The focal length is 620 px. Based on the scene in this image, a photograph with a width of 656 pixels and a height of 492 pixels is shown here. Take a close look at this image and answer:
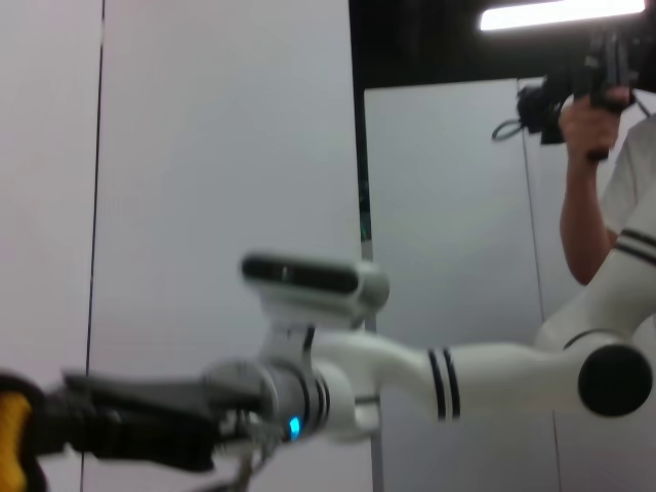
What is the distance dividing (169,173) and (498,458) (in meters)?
0.94

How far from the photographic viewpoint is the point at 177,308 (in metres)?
0.84

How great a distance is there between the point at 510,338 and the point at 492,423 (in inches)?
7.76

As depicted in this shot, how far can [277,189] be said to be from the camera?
2.896ft

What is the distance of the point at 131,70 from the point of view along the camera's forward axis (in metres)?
0.92

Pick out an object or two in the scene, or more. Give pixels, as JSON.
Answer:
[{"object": "person", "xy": [641, 169]}]

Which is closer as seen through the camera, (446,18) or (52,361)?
(52,361)

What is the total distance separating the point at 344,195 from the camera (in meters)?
0.88

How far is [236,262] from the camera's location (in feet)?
2.82

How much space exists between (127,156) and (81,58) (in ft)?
0.49

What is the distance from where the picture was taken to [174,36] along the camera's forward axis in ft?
3.10

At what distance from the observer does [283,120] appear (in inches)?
35.65

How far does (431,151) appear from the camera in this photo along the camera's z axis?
1586 millimetres

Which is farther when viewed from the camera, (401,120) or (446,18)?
(446,18)

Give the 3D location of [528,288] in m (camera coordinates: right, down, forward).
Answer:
(0.483, 0.093, 1.465)

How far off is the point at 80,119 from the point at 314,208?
34.0 centimetres

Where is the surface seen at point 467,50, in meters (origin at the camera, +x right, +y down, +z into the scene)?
(0.903, -1.220, 3.870)

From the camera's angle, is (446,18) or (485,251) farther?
(446,18)
